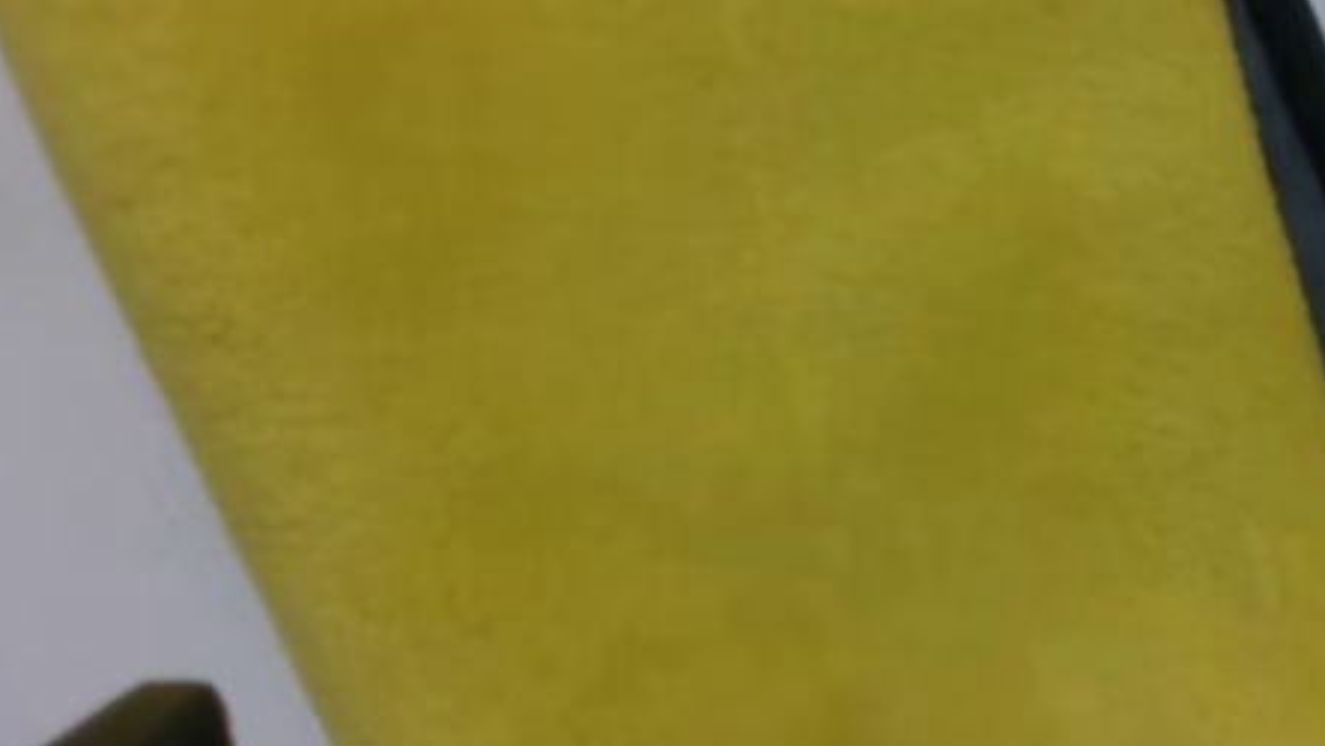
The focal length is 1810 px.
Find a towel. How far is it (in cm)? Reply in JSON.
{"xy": [631, 79], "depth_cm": 19.8}
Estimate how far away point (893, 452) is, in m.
0.205
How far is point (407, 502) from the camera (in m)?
0.192
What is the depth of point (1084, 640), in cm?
21.0
